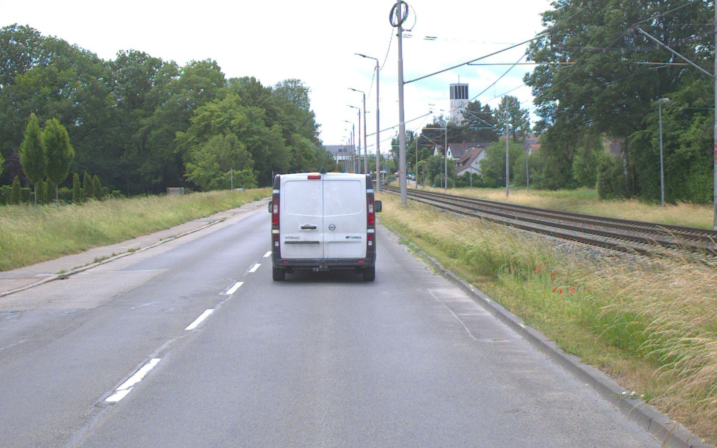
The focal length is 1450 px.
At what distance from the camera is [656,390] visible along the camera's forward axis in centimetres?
1053

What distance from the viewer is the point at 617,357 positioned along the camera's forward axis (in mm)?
12783

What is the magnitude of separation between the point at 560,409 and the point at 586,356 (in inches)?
91.9

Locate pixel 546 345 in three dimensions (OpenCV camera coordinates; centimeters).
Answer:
(193, 124, 1489)

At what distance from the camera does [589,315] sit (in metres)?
15.2

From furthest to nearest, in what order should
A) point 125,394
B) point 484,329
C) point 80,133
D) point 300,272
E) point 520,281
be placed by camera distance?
point 80,133 > point 300,272 > point 520,281 > point 484,329 > point 125,394

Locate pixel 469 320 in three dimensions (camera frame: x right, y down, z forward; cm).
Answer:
(142, 122, 1852)

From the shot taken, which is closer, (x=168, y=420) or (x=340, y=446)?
(x=340, y=446)

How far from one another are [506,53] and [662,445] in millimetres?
44594

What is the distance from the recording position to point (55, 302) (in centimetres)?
2216

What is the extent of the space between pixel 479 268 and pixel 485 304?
19.8 ft

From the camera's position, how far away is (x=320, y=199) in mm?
24601

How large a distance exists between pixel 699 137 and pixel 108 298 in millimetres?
61605

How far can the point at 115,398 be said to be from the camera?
11155 mm

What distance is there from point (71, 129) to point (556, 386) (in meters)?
68.6

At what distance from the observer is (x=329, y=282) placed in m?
25.6

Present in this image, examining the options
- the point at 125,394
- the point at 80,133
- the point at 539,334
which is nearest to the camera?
the point at 125,394

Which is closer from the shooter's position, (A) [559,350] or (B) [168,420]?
(B) [168,420]

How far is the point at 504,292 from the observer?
21.7m

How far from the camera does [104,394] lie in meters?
11.5

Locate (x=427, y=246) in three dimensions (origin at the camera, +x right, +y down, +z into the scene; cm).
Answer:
(184, 60, 3878)

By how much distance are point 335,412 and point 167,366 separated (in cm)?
318

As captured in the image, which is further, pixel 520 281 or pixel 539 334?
pixel 520 281
